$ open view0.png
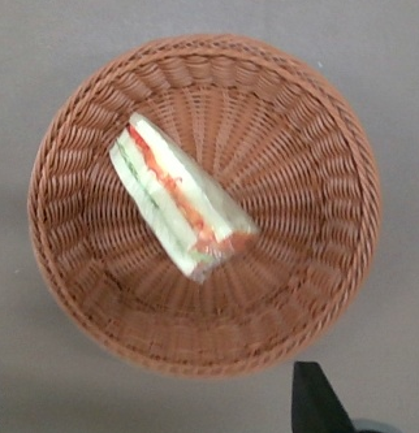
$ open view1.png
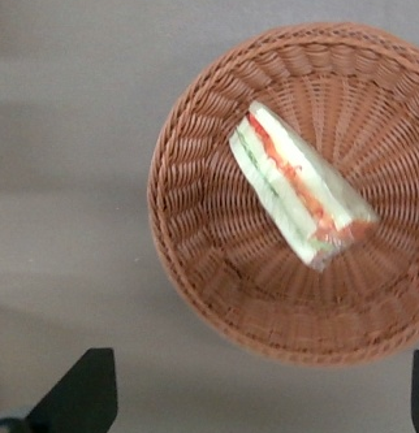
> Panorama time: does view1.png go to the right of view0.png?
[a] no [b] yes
[a] no
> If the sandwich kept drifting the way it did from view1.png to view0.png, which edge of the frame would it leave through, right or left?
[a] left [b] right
[a] left
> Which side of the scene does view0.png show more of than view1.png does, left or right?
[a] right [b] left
[a] right
